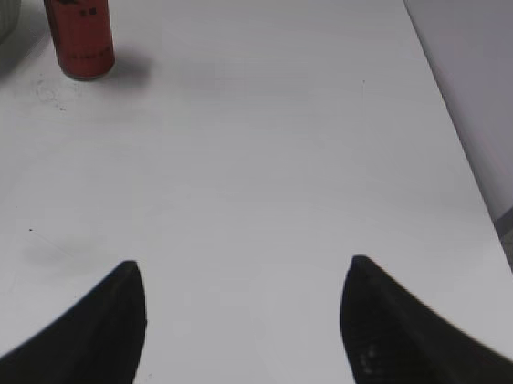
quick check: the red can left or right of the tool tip Left.
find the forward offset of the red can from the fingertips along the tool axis 32.3 centimeters.
